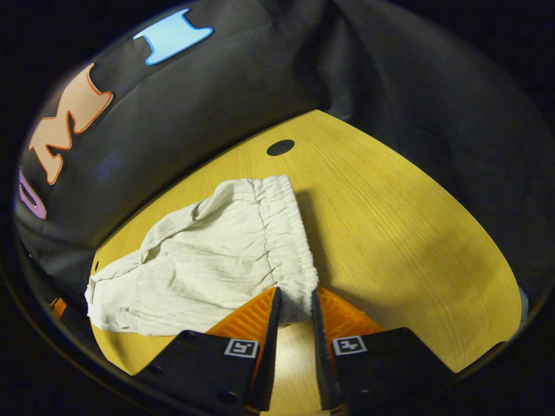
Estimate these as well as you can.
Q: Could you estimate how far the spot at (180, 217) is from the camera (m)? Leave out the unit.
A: 0.205
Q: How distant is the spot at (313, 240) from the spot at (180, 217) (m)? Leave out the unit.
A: 0.158
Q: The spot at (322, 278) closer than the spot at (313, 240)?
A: Yep
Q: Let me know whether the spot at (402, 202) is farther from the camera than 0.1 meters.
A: Yep
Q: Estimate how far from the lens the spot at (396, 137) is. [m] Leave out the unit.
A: 0.386
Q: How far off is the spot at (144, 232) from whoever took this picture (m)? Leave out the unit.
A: 0.375
